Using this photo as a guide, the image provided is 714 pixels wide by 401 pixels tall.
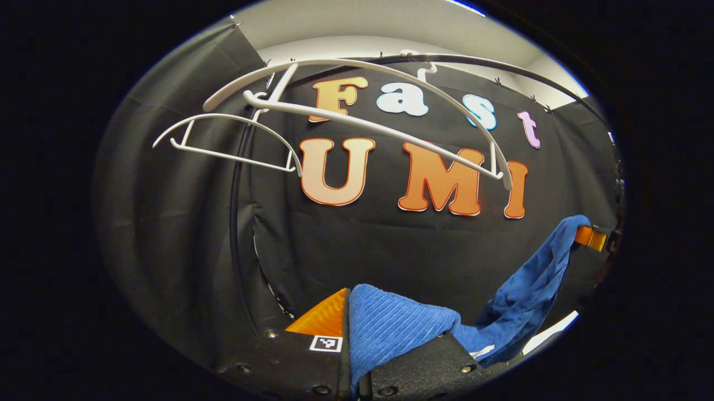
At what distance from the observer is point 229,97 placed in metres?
0.492

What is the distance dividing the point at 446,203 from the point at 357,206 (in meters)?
0.361

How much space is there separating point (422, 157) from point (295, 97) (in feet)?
2.272

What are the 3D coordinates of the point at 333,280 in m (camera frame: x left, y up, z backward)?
(0.099, -0.385, -0.708)

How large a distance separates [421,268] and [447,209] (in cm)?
28.8

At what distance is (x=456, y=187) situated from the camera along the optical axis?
2.093 ft

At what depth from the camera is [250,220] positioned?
76.1 cm

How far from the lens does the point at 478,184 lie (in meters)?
0.618

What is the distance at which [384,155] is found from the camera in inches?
26.61

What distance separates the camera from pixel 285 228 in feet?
2.614

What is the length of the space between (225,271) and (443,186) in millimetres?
1015

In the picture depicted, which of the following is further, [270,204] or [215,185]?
[270,204]

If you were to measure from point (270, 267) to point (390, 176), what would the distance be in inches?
29.33

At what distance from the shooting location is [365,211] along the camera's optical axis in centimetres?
69.4

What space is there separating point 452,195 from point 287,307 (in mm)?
995

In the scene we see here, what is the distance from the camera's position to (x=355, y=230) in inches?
27.29

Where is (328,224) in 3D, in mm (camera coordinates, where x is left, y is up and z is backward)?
(112, -99, -715)

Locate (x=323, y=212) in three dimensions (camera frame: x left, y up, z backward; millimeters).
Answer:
(132, -45, -725)

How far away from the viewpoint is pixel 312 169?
73.3 cm
